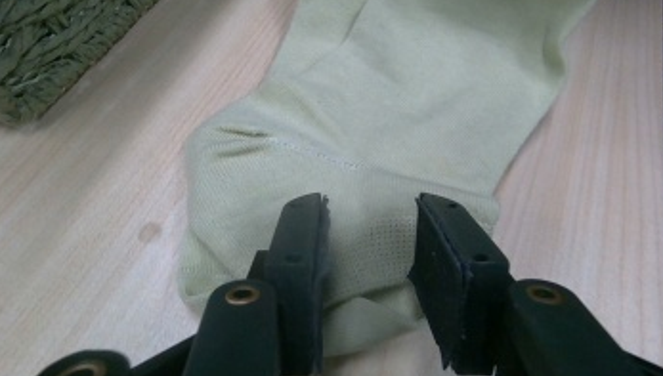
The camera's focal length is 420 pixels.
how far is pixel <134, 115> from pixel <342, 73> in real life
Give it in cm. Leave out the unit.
7.0
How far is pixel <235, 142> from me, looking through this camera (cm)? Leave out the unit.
11.1
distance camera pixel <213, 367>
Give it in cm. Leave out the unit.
5.2
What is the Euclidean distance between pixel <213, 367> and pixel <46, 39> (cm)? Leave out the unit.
11.7
